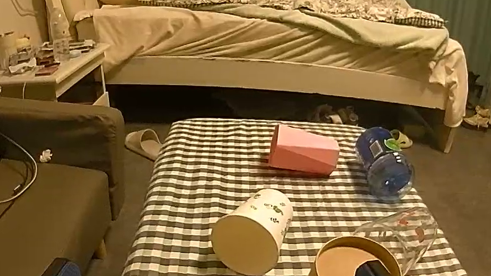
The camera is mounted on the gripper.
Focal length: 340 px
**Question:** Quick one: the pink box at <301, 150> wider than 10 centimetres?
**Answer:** No

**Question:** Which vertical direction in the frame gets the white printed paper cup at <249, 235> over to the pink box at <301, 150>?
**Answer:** Up

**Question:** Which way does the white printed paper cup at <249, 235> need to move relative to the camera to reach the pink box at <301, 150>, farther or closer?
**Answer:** Farther

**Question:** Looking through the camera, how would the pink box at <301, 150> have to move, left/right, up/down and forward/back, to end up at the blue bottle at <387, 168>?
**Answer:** Right 11.5 centimetres, then down 2.4 centimetres, then back 4.0 centimetres

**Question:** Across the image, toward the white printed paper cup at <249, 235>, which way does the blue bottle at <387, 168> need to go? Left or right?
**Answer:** Left

